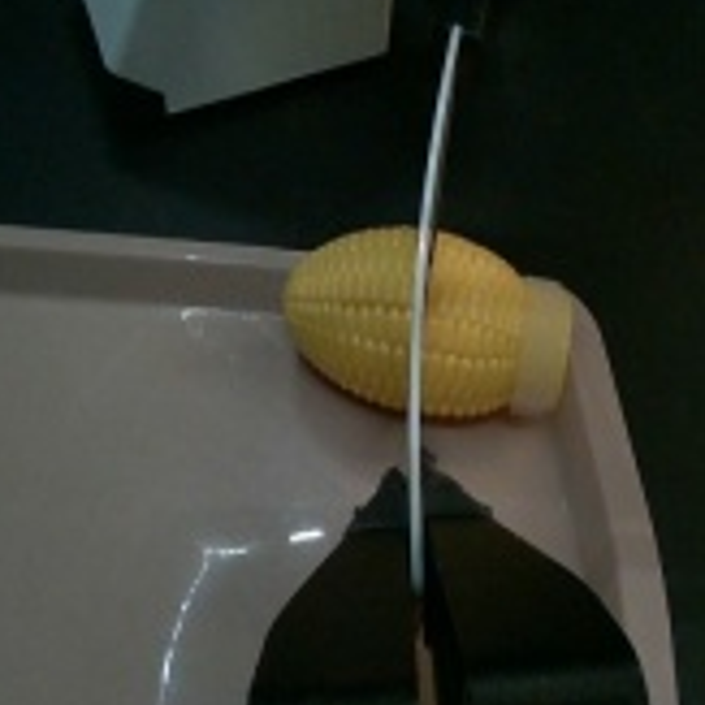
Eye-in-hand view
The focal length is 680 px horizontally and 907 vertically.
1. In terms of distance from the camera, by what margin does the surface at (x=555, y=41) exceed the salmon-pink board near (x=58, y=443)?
95 mm
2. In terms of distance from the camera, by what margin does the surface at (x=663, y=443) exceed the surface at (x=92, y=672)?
34 mm
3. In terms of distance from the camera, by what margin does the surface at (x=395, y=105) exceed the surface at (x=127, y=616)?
88 mm
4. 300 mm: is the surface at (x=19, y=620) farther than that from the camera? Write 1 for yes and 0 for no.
0
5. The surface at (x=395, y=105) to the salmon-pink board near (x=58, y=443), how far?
136 mm
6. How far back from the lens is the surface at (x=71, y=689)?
139 mm
